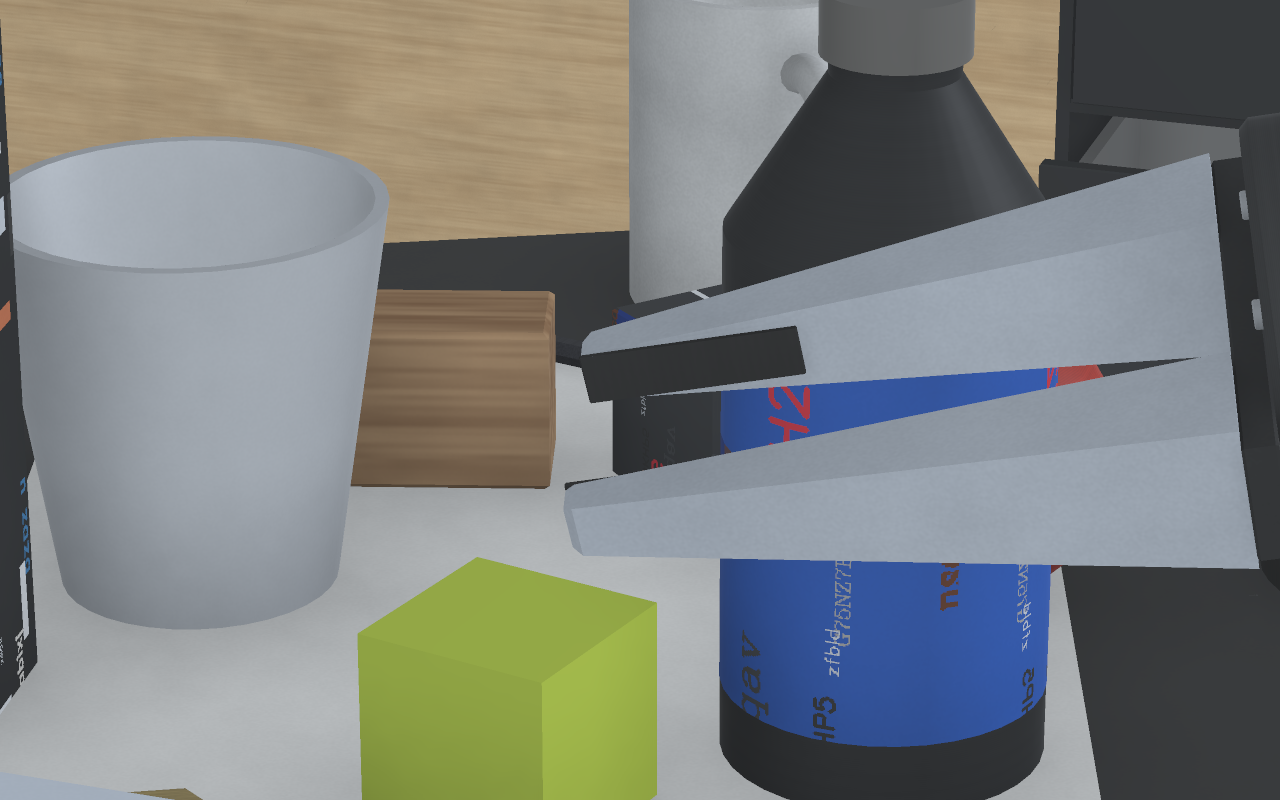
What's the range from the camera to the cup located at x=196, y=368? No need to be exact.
93cm
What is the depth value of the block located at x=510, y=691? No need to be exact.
84cm
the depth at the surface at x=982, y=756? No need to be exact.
88cm
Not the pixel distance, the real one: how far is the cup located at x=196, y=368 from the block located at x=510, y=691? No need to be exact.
12cm
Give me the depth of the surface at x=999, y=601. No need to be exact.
87cm
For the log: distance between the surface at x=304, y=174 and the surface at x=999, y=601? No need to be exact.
21cm
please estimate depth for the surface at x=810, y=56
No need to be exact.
108cm
